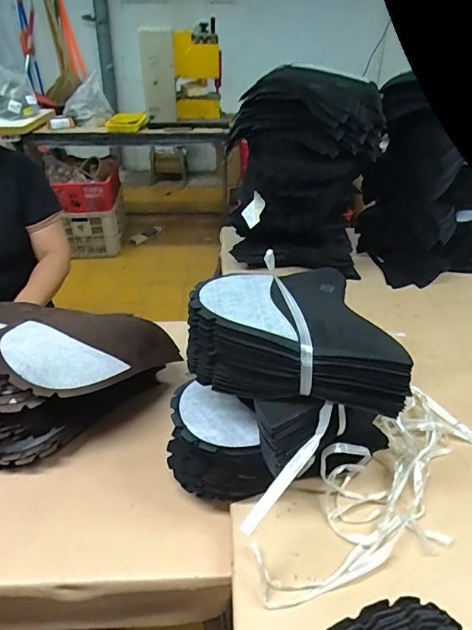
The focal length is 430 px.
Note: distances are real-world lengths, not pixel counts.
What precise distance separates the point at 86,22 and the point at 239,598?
266.1 cm

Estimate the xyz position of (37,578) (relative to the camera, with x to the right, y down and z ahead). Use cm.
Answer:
(-22.8, 30.3, 49.7)

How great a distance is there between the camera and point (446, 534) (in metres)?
0.498

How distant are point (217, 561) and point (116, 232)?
1856mm

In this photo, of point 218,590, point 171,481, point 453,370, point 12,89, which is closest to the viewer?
point 218,590

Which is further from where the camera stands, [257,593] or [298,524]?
[298,524]

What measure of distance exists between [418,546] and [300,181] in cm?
62.0

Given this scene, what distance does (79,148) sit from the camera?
190.0 centimetres

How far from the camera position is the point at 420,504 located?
1.712 feet

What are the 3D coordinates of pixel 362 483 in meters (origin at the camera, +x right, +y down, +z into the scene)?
(0.164, 0.219, 0.562)

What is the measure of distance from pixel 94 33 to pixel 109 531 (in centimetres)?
266.9

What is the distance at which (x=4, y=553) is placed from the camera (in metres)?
0.523

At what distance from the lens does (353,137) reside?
0.794 meters

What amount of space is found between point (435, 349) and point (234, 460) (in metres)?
0.473

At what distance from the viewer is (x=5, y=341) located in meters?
0.560

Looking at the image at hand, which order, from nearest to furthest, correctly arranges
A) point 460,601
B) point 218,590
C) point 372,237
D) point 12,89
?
point 460,601 < point 218,590 < point 372,237 < point 12,89

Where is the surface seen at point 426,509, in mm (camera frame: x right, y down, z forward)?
(228, 233, 519)

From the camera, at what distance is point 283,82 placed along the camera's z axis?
80.0 cm

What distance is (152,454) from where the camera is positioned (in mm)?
631

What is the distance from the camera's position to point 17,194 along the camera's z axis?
88.7 cm

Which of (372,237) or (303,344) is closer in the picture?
(303,344)

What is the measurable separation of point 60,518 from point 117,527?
76 millimetres

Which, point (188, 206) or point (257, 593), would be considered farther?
point (188, 206)
